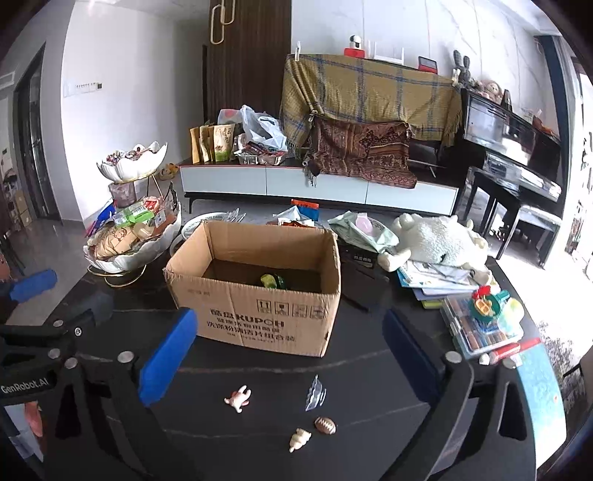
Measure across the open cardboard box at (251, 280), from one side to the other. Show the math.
Real size ≈ 20.6 cm
Edge pixels: (245, 347), (258, 224)
Size in pixels = √((258 − 245)² + (347 − 224)²) = 124 px
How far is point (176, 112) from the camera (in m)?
2.609
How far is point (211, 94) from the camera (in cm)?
149.4
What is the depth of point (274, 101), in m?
1.471
